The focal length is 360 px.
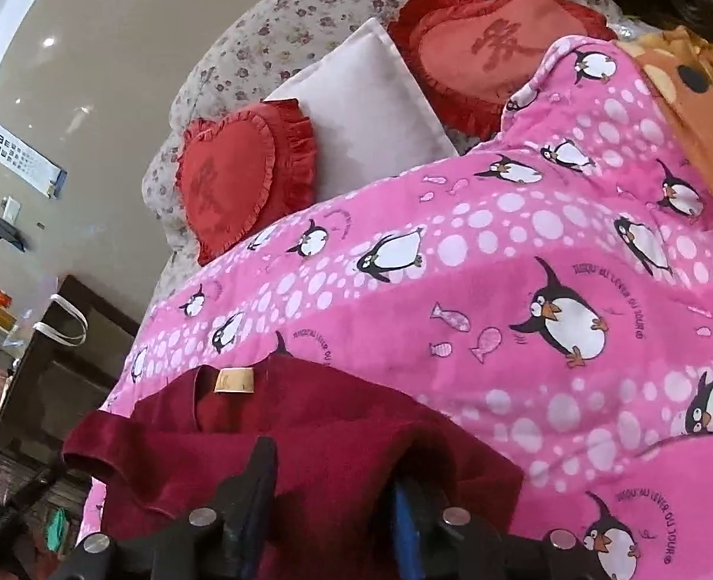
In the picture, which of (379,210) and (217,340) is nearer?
(379,210)

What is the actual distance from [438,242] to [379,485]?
0.541ft

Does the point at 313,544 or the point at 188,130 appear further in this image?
the point at 188,130

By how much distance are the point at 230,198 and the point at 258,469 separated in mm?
632

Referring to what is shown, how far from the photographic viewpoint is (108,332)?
1.717 metres

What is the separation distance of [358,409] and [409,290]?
80 mm

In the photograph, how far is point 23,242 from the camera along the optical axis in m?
1.238

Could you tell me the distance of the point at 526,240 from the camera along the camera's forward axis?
0.626ft

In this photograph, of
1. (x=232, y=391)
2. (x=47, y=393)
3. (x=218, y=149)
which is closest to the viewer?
(x=232, y=391)

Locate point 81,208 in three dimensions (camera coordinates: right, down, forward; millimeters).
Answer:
(-1148, -417, 1194)

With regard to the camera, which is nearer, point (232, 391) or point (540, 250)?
point (540, 250)

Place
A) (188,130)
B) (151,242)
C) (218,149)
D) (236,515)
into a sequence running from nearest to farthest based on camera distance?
(236,515), (218,149), (188,130), (151,242)

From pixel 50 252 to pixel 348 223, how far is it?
5.914 feet

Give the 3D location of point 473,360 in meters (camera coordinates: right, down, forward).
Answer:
(0.065, 0.037, 0.189)

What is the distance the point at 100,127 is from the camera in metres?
0.980

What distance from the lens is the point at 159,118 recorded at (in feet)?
3.301

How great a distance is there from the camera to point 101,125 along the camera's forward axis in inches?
38.35

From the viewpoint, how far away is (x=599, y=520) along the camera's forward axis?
0.408ft

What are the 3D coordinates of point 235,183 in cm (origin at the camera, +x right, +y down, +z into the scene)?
(-21.7, -20.5, 62.8)

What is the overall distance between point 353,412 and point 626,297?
164 mm

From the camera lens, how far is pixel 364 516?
0.089 metres

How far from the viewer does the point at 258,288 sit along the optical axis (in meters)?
0.347

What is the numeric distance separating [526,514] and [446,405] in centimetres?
7.4
